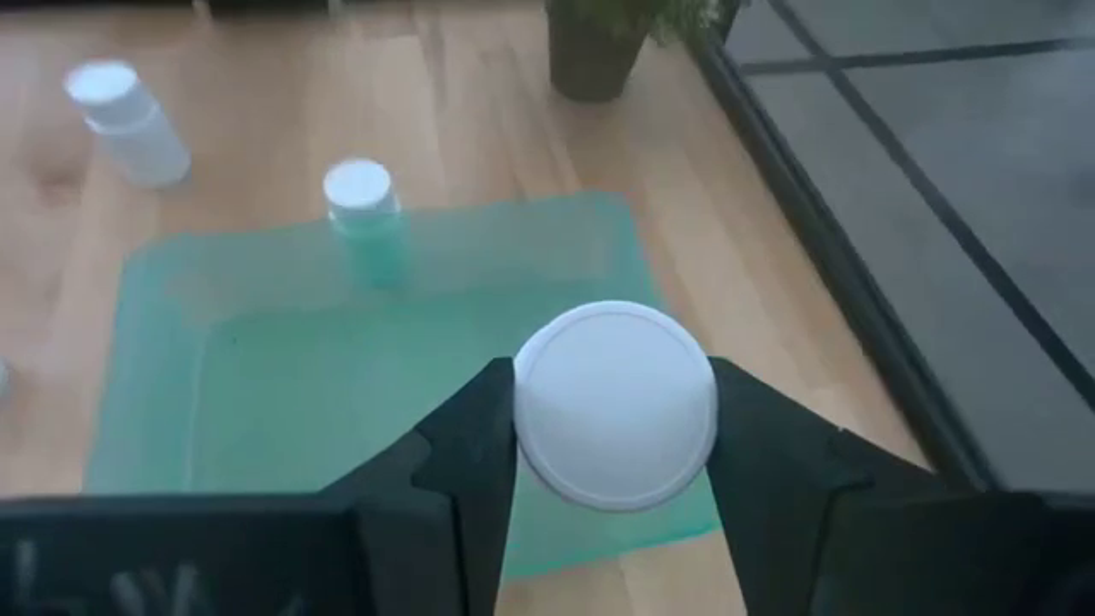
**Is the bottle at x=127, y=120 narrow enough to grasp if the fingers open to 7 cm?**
Yes

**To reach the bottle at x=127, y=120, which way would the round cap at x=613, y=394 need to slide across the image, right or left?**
left

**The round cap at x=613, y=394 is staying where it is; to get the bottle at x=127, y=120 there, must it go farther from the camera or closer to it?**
closer

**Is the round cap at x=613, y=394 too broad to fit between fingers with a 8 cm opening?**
No

